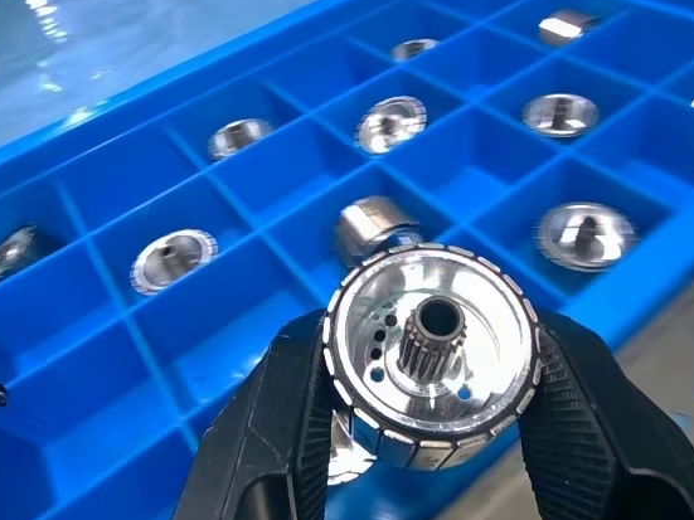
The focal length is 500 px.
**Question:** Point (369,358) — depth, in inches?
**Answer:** 3 in

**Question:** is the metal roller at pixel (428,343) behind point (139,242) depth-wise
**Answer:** No

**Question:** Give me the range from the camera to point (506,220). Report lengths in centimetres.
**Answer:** 19 cm

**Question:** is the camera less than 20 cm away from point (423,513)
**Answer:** Yes

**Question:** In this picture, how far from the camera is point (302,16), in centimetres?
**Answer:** 26 cm

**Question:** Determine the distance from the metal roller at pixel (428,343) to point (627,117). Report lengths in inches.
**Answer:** 7 in

